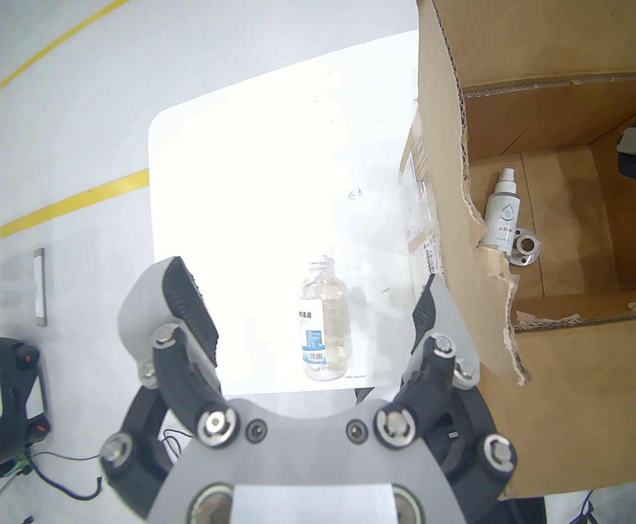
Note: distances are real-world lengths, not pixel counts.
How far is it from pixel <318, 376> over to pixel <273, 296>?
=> Going straight from pixel <318, 376> to pixel <273, 296> covers 0.191 metres.
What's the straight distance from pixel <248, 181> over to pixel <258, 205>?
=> From pixel <248, 181> to pixel <258, 205> it is 0.052 metres.
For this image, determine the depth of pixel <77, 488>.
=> The image puts pixel <77, 488> at a depth of 1.181 metres.
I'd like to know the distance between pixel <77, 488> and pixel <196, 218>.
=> The Euclidean distance from pixel <77, 488> to pixel <196, 218> measures 1.942 metres.
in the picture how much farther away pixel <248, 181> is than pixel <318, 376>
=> The camera's distance to pixel <248, 181> is greater than its distance to pixel <318, 376> by 0.186 metres.
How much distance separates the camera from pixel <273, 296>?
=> In this image, the depth of pixel <273, 296> is roughly 0.420 metres.
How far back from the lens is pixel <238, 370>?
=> From where the picture was taken, pixel <238, 370> is about 0.429 metres away.
